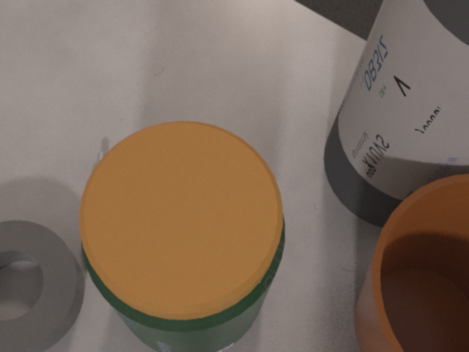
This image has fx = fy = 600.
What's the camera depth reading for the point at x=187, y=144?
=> 20.0 cm
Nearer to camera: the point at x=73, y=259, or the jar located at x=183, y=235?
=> The jar located at x=183, y=235
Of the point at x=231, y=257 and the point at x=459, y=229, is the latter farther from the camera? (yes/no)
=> Yes
